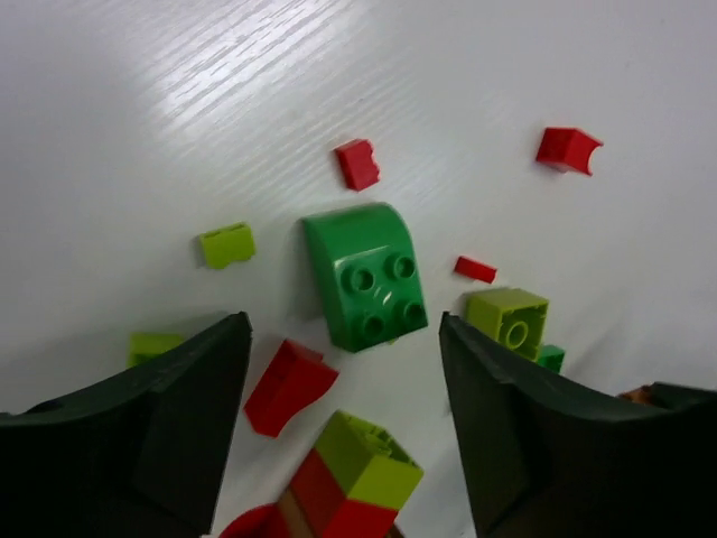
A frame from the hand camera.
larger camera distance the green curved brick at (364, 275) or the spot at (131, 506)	the green curved brick at (364, 275)
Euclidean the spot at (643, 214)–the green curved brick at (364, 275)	205 millimeters
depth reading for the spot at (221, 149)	135 millimeters
